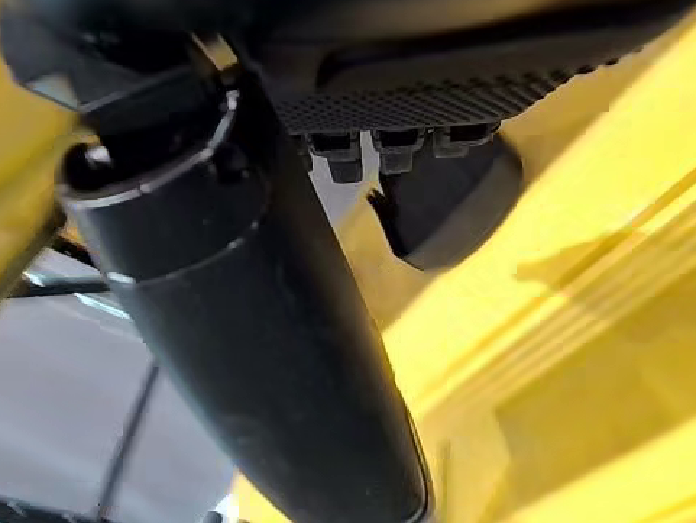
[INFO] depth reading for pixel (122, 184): 52 mm
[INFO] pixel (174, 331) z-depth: 60 mm
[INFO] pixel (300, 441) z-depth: 71 mm
